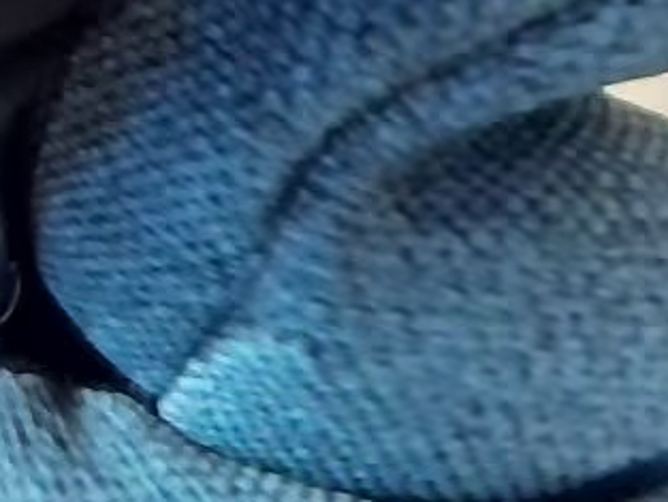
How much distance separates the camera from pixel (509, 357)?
3.1 in
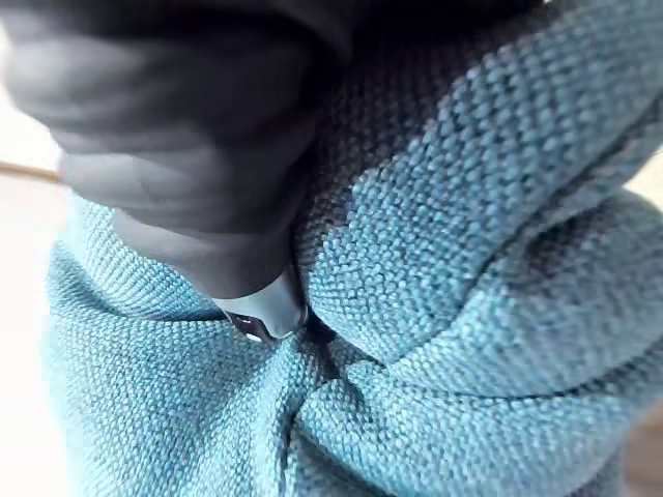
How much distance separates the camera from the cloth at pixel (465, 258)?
2.1 in
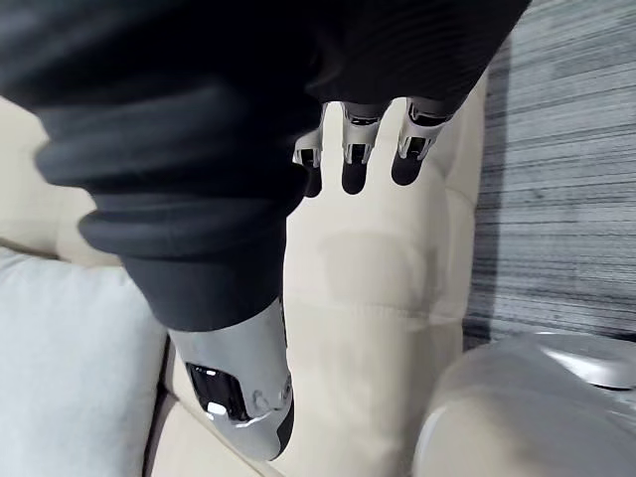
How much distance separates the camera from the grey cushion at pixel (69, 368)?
18.6 in
